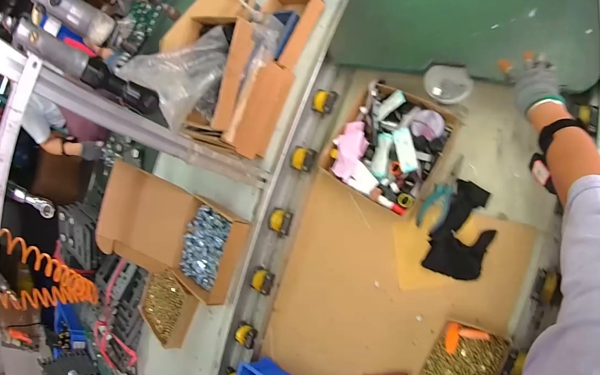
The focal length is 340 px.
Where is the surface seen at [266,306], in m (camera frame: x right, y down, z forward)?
(-0.088, 0.282, 0.771)

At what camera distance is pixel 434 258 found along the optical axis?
57.9 cm

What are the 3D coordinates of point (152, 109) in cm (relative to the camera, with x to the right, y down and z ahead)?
(-22.2, -10.5, 46.0)

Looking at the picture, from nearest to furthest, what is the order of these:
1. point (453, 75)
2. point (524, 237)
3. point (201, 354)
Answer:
point (524, 237) < point (453, 75) < point (201, 354)

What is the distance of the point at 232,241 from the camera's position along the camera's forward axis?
2.452ft

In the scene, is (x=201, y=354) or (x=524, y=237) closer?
(x=524, y=237)

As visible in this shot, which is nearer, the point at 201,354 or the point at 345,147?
the point at 345,147

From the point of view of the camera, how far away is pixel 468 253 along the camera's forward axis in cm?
54.5

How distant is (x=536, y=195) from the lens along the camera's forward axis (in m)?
0.507

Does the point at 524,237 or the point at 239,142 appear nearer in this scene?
the point at 524,237

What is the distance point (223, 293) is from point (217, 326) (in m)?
0.094

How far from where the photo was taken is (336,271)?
0.691 meters

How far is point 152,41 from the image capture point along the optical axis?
143.2 cm

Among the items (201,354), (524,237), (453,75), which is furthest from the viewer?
(201,354)

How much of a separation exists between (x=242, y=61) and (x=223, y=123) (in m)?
0.119

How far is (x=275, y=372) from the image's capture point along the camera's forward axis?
2.266 feet

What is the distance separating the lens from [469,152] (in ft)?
1.930

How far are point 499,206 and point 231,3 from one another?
34.21 inches

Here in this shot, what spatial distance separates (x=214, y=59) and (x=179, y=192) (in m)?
0.367

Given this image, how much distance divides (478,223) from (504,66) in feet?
0.947

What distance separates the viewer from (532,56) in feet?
1.473

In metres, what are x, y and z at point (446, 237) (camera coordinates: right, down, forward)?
(0.260, 0.096, 0.575)

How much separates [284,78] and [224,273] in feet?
1.516
